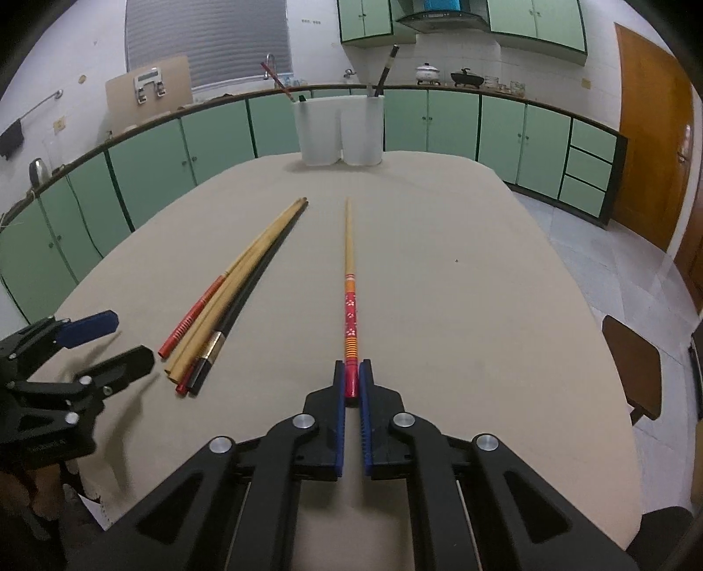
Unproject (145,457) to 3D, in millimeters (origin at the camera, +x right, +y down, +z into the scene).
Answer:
(-108, 82, 91)

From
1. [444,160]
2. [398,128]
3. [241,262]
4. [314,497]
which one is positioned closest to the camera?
[314,497]

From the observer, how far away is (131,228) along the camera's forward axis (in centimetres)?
104.2

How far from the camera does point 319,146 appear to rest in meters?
0.40

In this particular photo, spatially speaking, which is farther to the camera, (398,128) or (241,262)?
(398,128)

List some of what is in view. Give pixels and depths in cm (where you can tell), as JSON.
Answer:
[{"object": "brown chair seat", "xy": [633, 365]}, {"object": "patterned chopstick", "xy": [350, 281], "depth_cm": 18.0}, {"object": "white twin holder", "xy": [338, 132], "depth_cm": 38.4}]

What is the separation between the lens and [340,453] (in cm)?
6.8

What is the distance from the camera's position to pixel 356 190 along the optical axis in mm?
319

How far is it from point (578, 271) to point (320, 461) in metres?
1.44

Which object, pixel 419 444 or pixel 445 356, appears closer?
pixel 419 444

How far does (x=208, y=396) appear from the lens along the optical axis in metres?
0.12

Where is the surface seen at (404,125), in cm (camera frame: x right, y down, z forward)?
(48.1, -156.4, 203.2)

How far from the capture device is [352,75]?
2.10 meters

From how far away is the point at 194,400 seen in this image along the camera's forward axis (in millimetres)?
120

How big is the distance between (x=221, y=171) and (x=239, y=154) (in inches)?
6.16

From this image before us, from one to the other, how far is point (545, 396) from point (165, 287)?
28.8 cm

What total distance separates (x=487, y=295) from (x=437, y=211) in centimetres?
13.5

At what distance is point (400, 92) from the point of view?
6.017 feet
